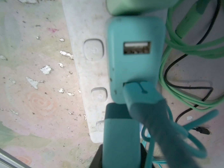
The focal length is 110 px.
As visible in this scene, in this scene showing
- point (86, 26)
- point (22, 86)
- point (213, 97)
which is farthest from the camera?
point (213, 97)

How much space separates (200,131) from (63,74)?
25.2 cm

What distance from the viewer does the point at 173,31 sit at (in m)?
0.109

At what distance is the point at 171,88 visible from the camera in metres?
0.147

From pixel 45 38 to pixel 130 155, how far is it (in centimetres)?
12.6

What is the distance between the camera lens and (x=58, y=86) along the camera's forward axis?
140 millimetres

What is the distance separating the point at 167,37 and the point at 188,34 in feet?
0.086

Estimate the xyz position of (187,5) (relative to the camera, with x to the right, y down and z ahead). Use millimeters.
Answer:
(75, -73, 105)

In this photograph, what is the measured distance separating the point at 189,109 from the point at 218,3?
134mm

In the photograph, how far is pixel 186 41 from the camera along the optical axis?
12.0cm

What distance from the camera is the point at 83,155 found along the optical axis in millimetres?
206

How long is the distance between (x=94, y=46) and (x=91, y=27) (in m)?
0.013

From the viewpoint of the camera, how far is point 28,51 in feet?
0.396

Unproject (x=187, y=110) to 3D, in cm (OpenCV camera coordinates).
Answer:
(12.5, 4.1, 16.9)

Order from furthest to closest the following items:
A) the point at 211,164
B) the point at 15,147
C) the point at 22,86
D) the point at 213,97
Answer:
the point at 211,164, the point at 15,147, the point at 213,97, the point at 22,86

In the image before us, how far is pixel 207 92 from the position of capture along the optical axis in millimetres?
154

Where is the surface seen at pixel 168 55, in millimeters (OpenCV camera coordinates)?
(68, -32, 126)

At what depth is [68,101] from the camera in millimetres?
151

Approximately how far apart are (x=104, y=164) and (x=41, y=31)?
12.3 centimetres

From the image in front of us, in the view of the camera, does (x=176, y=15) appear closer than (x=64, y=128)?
Yes

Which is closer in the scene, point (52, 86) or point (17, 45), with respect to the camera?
point (17, 45)

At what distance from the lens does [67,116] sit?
16.3 centimetres
